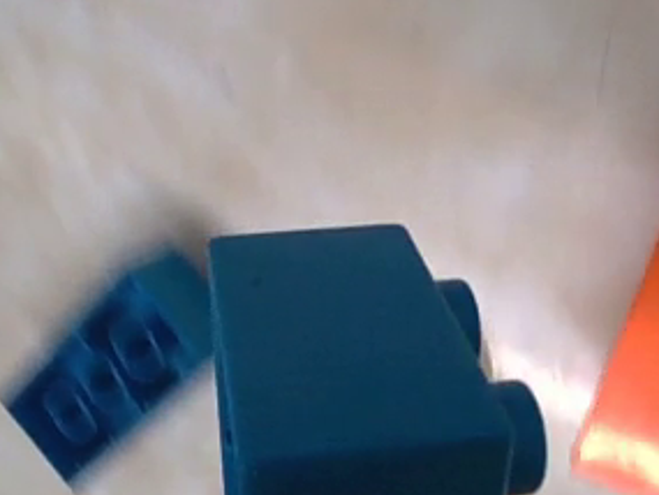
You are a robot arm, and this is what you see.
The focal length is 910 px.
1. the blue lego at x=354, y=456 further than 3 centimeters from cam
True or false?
true
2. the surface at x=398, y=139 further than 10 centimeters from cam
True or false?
true
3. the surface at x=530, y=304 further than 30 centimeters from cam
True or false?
false
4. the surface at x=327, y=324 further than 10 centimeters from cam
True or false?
false
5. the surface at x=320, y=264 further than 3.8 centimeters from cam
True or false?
true
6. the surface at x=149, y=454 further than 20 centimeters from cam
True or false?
true
